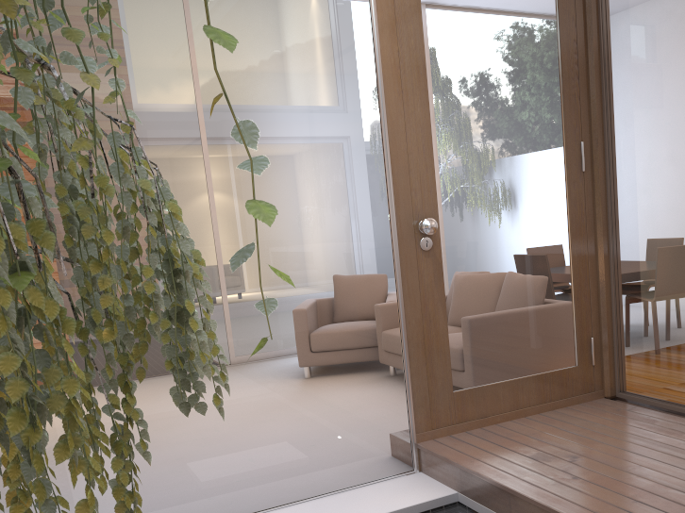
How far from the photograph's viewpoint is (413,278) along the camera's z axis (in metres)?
3.60

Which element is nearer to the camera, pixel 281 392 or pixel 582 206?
pixel 281 392

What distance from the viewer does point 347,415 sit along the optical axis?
139 inches

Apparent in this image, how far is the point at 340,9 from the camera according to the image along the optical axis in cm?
351

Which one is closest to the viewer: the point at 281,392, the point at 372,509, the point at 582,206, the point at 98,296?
the point at 98,296

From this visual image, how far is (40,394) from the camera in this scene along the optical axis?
0.86 meters

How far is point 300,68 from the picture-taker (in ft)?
11.3

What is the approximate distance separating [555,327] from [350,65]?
60.8 inches

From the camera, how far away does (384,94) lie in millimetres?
3558

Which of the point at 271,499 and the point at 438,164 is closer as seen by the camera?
the point at 271,499

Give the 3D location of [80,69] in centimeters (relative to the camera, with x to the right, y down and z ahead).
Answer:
(-29, -21, 108)

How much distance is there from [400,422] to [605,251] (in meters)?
1.34

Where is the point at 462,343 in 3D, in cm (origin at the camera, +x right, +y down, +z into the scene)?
(54, 40, 370)

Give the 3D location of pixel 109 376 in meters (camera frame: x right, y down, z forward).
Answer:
(-0.32, 0.18, 1.26)

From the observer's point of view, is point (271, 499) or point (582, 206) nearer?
point (271, 499)

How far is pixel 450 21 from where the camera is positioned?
12.0 ft

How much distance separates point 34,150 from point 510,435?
2691mm

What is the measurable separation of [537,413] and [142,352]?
2768mm

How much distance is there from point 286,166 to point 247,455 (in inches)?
46.2

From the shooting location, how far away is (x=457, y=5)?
368cm

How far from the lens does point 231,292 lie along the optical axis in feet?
11.1

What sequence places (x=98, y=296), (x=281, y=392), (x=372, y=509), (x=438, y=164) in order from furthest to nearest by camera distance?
(x=438, y=164), (x=281, y=392), (x=372, y=509), (x=98, y=296)

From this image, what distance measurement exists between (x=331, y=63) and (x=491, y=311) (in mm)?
1284
